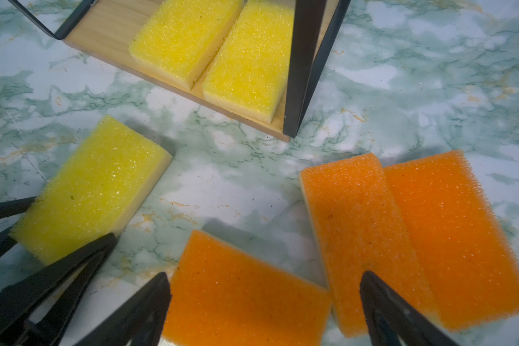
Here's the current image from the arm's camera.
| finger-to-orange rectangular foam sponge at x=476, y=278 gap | 162 millimeters |
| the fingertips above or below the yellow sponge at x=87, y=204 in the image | below |
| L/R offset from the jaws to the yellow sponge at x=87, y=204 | 146 millimeters left |
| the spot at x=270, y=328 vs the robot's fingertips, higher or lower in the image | lower |
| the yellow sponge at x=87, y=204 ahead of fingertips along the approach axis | 74 millimeters |
